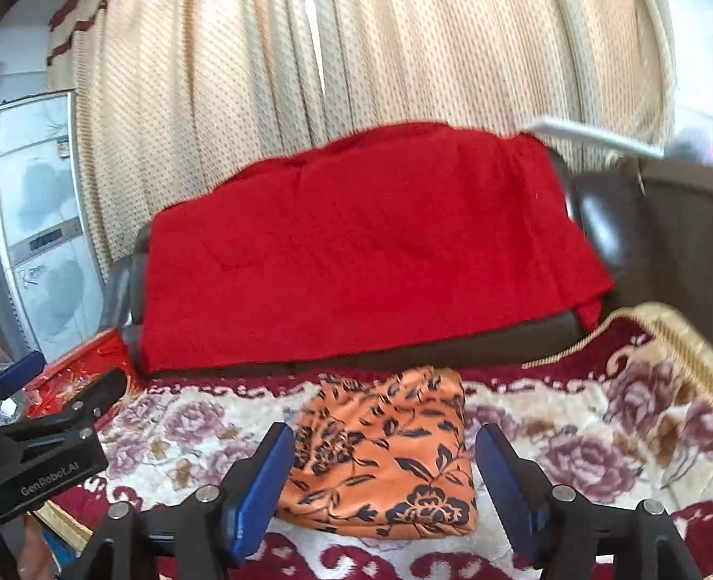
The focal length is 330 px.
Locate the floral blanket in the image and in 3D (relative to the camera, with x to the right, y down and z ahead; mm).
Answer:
(619, 443), at (373, 206, 324)

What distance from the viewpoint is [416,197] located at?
2.291 feet

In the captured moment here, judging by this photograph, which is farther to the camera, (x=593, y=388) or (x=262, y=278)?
(x=262, y=278)

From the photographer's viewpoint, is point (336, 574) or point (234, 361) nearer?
point (336, 574)

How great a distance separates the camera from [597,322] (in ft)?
1.815

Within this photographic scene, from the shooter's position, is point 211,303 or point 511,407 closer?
point 511,407

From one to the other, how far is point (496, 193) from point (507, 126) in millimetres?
464

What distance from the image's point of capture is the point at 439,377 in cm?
48.9

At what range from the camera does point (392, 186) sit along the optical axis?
71.2 centimetres

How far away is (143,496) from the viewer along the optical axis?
1.374ft

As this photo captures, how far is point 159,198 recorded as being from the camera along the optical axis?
125.2 centimetres

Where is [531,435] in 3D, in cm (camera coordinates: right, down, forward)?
(24.9, 20.0, 39.2)

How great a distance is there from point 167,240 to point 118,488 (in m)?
0.730

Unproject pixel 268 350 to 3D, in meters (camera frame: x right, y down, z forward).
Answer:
(-0.202, 0.135, 0.733)

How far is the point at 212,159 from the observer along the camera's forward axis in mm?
1155

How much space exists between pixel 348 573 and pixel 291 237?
0.698 metres

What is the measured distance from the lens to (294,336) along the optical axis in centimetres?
72.6

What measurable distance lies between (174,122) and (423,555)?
1.559 metres
